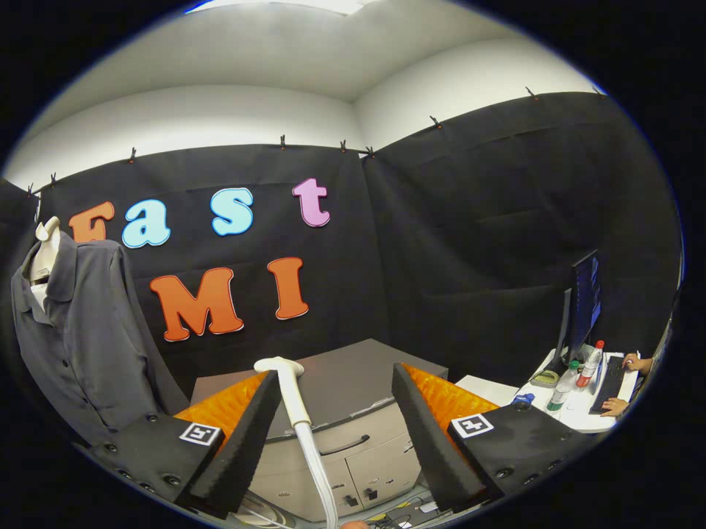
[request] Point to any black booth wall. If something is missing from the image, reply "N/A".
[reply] (446, 242)
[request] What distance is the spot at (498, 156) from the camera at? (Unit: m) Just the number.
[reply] 0.774
